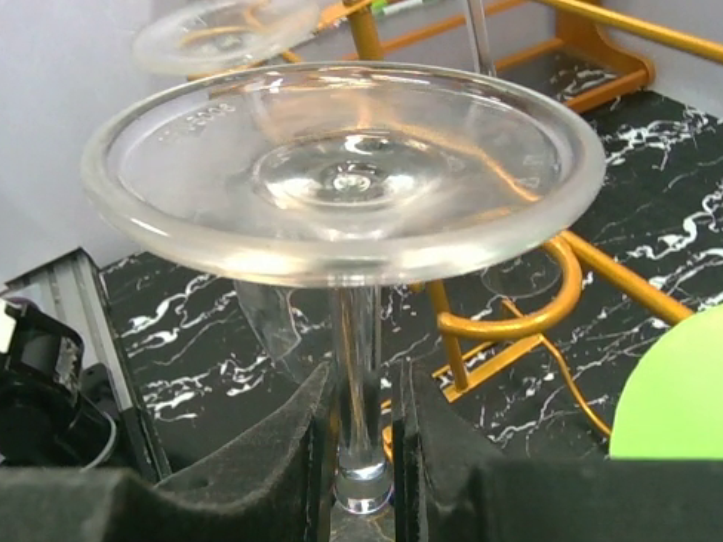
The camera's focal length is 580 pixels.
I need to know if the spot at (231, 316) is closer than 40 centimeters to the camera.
no
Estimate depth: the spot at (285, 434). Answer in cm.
9.3 centimeters
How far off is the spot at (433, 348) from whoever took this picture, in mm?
518 millimeters
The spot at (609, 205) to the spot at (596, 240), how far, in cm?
5.6 centimeters
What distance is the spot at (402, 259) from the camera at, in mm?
78 millimeters
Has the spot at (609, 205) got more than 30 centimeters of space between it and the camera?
yes
